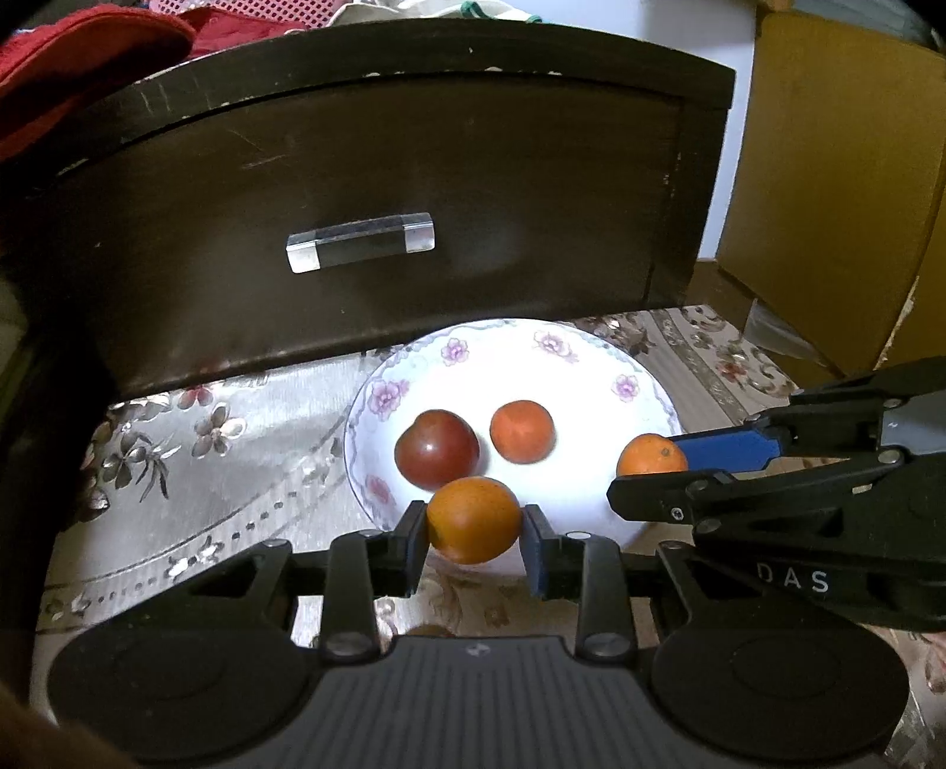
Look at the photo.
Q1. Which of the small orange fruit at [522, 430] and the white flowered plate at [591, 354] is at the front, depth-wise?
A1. small orange fruit

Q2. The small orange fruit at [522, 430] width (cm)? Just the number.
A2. 3.5

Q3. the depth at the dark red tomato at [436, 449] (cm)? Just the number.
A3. 21.1

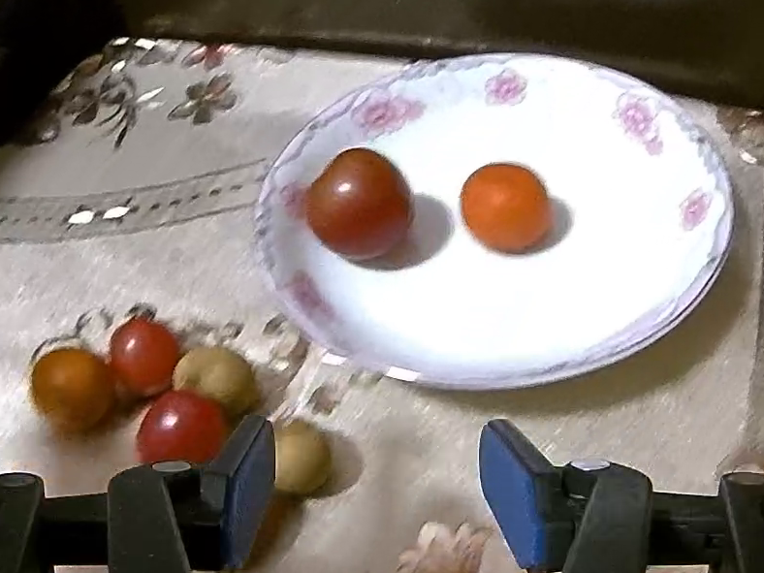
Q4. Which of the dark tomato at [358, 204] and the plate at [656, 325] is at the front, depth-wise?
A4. plate

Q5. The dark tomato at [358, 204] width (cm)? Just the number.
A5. 4.3

